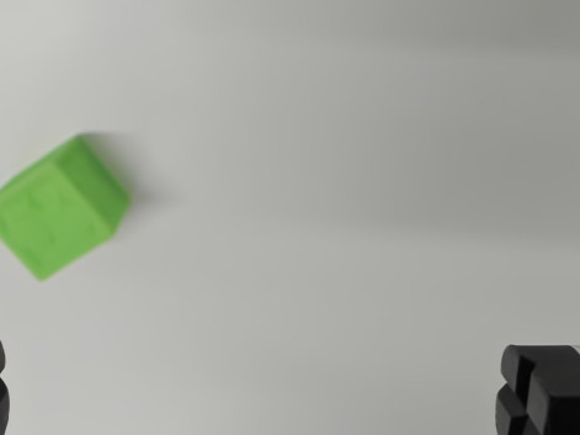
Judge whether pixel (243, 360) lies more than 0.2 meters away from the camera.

Yes

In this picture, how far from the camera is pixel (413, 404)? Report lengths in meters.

0.468 meters or so.

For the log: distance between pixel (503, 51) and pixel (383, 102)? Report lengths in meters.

Estimated: 0.074 meters.

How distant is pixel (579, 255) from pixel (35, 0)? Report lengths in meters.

approx 0.375 meters

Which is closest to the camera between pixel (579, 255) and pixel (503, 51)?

It looks like pixel (503, 51) is nearer.

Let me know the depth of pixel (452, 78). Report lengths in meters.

It's roughly 0.374 meters from the lens.

